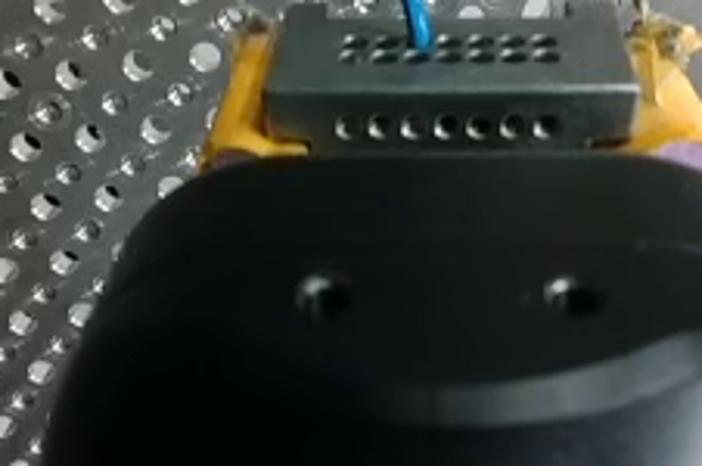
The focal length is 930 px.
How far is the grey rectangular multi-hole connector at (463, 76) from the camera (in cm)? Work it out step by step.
True size ~ 4.8 cm
Edges: (268, 79), (634, 75)
Size in pixels = sqrt((634 - 268)**2 + (79 - 75)**2) = 366 px
Distance = focal length * true size / size in pixels = 930 * 4.8 / 366 = 12.2 cm
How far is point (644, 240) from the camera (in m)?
0.077
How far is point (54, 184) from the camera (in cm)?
29.5
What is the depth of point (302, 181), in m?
0.086
